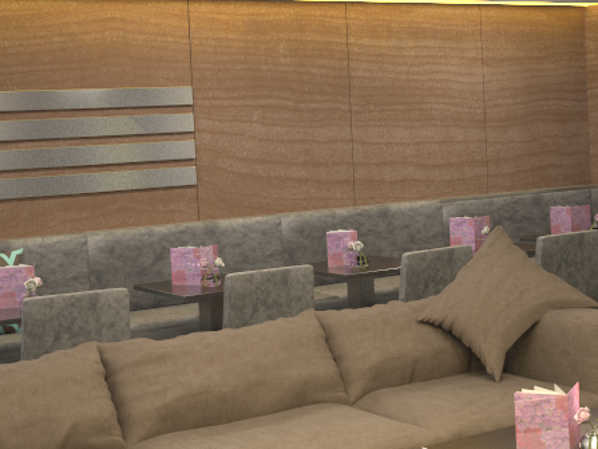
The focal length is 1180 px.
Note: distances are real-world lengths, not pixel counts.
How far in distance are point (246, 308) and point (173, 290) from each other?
500 millimetres

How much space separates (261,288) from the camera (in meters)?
4.59

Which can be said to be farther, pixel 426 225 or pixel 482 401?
pixel 426 225

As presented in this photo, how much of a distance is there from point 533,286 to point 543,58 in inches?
135

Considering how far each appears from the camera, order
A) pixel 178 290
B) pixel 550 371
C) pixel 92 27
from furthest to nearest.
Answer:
pixel 92 27 > pixel 178 290 > pixel 550 371

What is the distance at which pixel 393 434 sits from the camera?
3.54m

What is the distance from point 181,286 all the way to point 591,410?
6.72 ft

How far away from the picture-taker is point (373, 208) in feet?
21.2

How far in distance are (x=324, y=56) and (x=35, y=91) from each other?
5.38 ft

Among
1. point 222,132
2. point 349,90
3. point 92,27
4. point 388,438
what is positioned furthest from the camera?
point 349,90

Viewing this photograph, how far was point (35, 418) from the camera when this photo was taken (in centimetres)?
342

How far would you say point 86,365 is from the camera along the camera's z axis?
3597mm

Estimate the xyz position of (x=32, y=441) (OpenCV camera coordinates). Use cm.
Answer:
(-75, 61, 341)

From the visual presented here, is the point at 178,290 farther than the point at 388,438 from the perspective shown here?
Yes

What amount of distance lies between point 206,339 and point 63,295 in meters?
0.67

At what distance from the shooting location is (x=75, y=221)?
575 cm

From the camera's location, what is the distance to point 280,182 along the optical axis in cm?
633

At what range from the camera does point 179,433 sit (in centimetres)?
363

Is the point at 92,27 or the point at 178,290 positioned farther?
the point at 92,27

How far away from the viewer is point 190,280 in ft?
16.7

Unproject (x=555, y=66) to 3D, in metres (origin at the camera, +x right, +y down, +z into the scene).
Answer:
(1.61, -0.99, 7.31)

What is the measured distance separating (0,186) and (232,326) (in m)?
1.60

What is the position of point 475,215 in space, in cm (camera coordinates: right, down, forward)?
(102, -6, 680)
